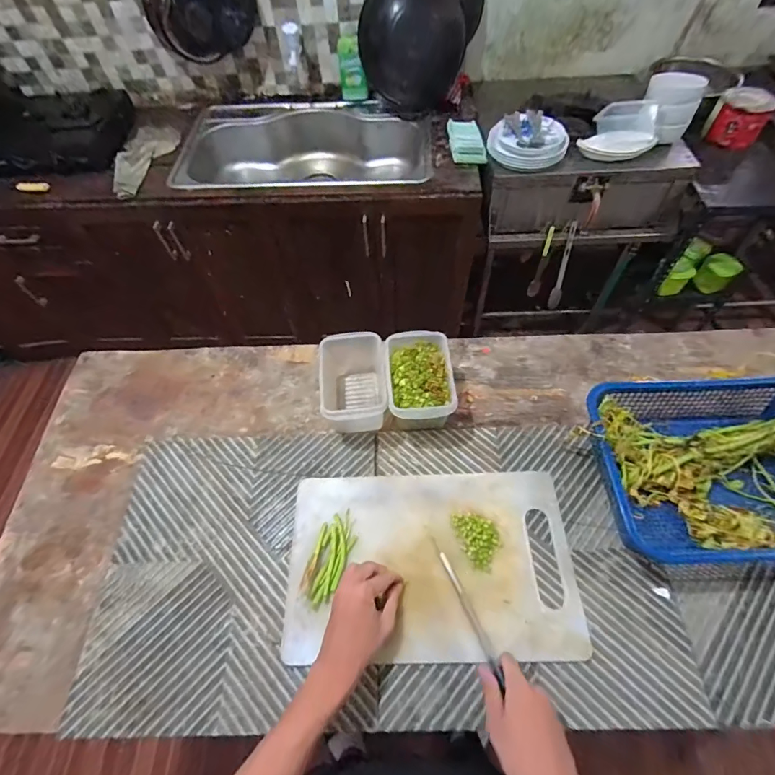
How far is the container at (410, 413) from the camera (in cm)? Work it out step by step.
Opposite edges: (421, 330), (421, 429)
Actual span ≈ 16.6 cm
Span in pixels = 429 − 330 = 99 px
Focal length ≈ 410 px
Depth = focal length × actual span ÷ span in pixels = 410 × 16.6 ÷ 99 = 68.7 cm
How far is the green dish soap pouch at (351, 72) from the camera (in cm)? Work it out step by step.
Opposite edges: (346, 34), (356, 101)
Actual span ≈ 23.2 cm
Span in pixels = √((356 − 346)² + (101 − 34)²) = 68 px
Depth = focal length × actual span ÷ span in pixels = 410 × 23.2 ÷ 68 = 139.9 cm
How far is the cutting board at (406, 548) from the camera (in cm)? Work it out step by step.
Opposite edges: (288, 571), (573, 567)
Actual span ≈ 40.6 cm
Span in pixels = √((573 − 288)² + (571 − 567)²) = 285 px
Depth = focal length × actual span ÷ span in pixels = 410 × 40.6 ÷ 285 = 58.4 cm
